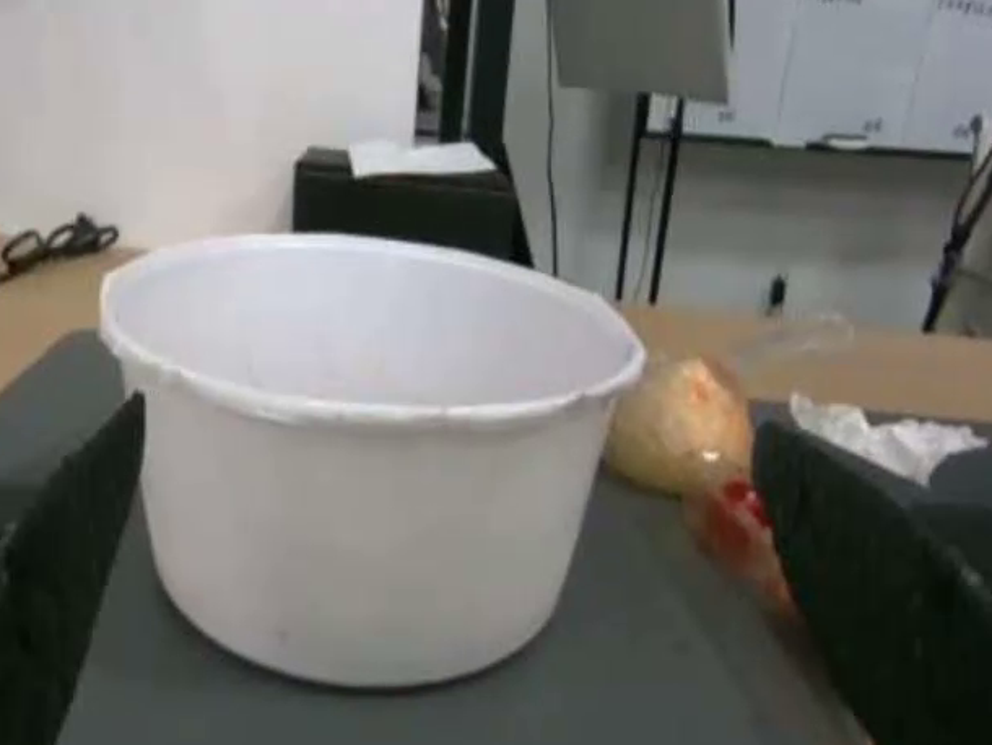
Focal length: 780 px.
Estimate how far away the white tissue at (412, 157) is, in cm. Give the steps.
Physical span ~ 12.2 cm
Edge pixels: (350, 159), (483, 156)
Span in the image = sqrt((483 - 350)**2 + (159 - 156)**2) = 133 px
Depth = focal length * physical span / span in the image = 780 * 12.2 / 133 = 71.5 cm
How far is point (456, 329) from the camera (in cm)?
41.4
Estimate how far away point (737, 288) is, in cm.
285.4
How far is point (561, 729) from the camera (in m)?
0.272
